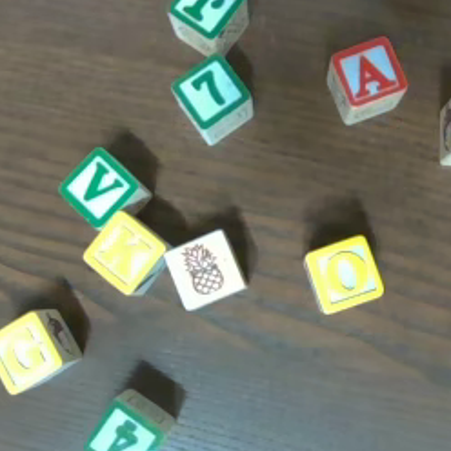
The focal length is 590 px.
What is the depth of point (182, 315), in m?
0.31
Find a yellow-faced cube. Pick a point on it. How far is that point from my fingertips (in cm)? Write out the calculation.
Where the fingertips would meet: at (227, 433), depth ≈ 9.5 cm
Yellow-faced cube: at (340, 266), depth ≈ 27.5 cm
Ahead = object depth − fingertip depth = 27.5 − 9.5 = 18.0 cm
Right of the fingertips ≈ 5.1 cm
Down from the fingertips ≈ -1.4 cm
Distance = √(ahead² + right² + down²) = √(18.0² + 5.1² + (-1.4)²) = 18.8 cm
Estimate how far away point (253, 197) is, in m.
0.31
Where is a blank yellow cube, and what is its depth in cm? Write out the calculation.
Position in the image: (33, 350)
Opposite edges: (16, 321), (48, 378)
Span in the image = √((48 − 16)² + (378 − 321)²) = 65 px
Real span ≈ 3.1 cm
Depth = focal length × real span / span in the image = 590 × 3.1 / 65 = 28.1 cm
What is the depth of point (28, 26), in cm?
33.4
